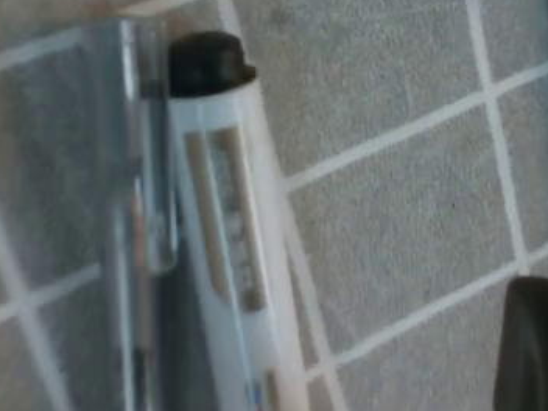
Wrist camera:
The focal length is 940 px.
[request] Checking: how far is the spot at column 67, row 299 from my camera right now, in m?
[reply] It's 0.174 m away.
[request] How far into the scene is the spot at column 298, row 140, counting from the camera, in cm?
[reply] The spot at column 298, row 140 sits about 18.6 cm away.
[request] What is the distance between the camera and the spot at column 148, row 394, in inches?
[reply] Roughly 6.9 in.
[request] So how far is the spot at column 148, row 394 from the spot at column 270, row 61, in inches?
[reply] My estimate is 2.6 in.
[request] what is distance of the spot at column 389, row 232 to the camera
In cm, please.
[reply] Estimated at 20.0 cm.
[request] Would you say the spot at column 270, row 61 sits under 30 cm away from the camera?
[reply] yes
